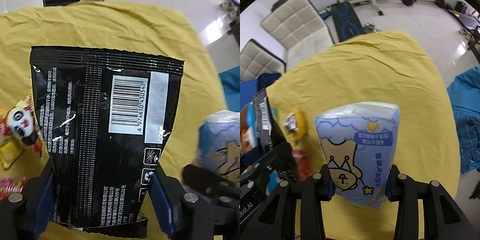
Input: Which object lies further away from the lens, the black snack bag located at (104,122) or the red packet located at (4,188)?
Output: red packet
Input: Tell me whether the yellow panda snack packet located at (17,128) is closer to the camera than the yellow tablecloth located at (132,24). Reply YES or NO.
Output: YES
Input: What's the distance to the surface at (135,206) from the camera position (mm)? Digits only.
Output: 102
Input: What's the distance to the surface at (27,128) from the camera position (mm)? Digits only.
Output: 189
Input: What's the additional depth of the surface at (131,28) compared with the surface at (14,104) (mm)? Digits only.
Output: 70
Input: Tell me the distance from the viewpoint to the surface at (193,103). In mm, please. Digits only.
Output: 314
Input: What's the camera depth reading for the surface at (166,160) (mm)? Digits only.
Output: 286
